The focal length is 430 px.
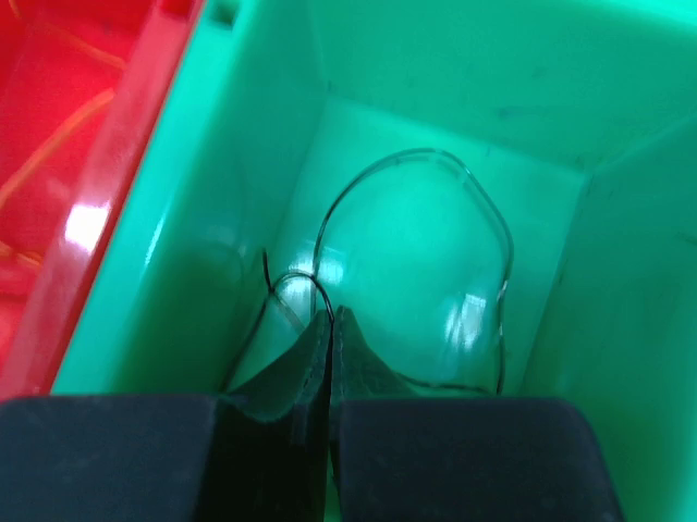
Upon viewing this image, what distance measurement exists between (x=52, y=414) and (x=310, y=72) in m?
0.119

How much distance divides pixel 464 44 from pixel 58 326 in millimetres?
114

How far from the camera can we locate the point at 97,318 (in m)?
0.080

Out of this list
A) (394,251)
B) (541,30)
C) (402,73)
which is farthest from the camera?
(394,251)

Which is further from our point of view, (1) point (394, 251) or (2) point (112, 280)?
(1) point (394, 251)

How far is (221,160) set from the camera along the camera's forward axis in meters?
0.093

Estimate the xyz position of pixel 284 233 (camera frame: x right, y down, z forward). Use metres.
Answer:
(-0.023, -0.011, 0.153)

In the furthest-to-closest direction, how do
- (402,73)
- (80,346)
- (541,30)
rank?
(402,73), (541,30), (80,346)

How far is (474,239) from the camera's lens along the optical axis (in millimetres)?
153

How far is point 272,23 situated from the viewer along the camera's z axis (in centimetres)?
9.6

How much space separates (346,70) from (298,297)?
0.077 meters

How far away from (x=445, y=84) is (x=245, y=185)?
0.069 metres

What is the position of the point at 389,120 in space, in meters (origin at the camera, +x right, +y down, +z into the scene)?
(0.014, -0.052, 0.156)

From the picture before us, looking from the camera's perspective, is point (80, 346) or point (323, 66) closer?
point (80, 346)

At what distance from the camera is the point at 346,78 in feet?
0.461

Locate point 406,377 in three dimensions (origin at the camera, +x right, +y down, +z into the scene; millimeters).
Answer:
(19, 39, 148)

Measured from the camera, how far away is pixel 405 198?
155 millimetres

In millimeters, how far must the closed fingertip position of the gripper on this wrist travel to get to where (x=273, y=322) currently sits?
22

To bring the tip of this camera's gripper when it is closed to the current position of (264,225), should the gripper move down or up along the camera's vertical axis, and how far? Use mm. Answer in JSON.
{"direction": "up", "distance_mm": 31}

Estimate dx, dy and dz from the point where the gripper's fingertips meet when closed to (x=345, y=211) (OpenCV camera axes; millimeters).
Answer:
(3, -38, 5)

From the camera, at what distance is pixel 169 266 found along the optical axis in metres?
0.087

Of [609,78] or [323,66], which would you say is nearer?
[609,78]

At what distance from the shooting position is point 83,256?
81 mm

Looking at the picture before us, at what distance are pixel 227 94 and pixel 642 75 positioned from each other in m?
0.099

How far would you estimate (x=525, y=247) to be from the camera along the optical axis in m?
0.154

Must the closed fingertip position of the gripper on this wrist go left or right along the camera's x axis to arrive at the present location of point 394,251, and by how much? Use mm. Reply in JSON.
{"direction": "right", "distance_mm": 21}

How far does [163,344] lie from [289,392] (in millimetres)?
34
